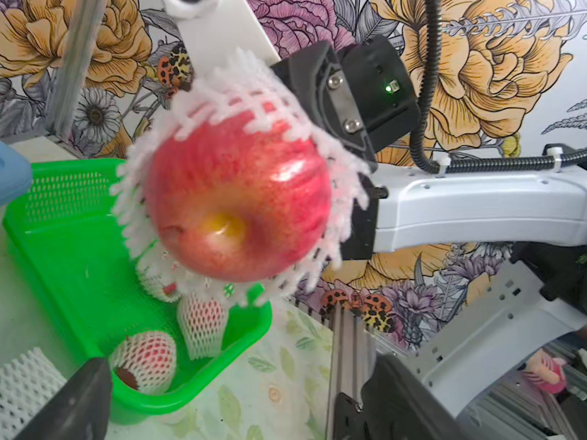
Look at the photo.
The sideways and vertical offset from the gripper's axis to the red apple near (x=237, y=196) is 0.2 centimeters left and 3.6 centimeters up.
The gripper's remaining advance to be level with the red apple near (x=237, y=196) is 2.6 centimeters.
